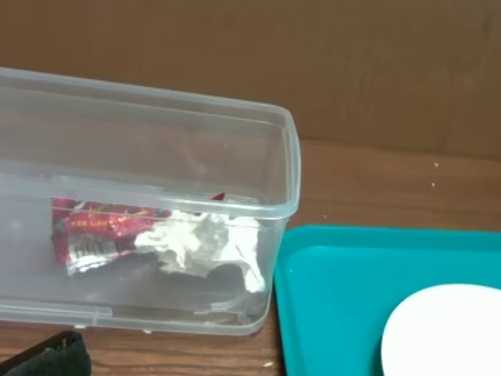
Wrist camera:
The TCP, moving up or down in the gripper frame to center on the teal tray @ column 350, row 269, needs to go 0.152 m down.
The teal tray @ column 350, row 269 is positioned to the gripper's right.
